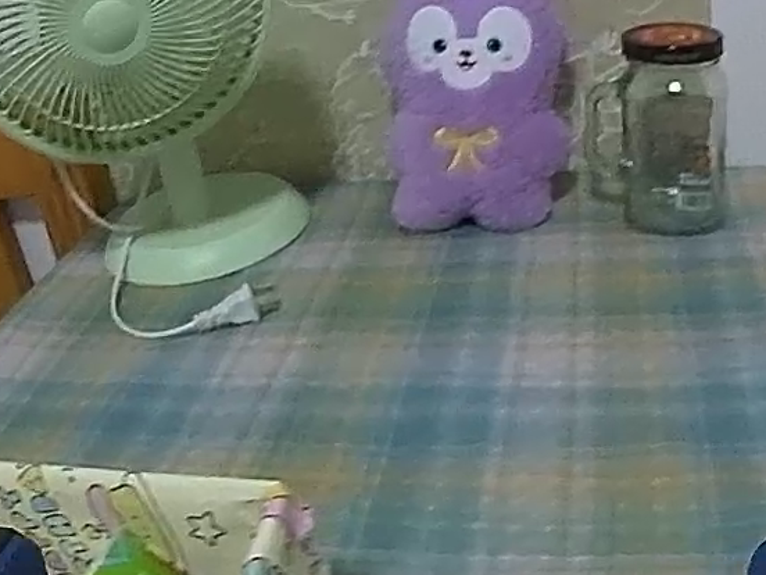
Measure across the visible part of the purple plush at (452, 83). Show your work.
True size ≈ 12.2 cm
Edges: (390, 86), (555, 79)
Apparent size = √((555 - 390)² + (86 - 79)²) = 165 px
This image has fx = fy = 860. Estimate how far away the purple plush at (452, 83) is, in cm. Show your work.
Depth = focal length · true size / apparent size = 860 · 12.2 / 165 = 63.6 cm
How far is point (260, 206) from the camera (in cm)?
68.2
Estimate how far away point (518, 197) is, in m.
0.618
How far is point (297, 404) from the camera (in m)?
0.482
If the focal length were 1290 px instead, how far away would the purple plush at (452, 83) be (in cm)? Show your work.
Depth = focal length · true size / apparent size = 1290 · 12.2 / 165 = 95.4 cm
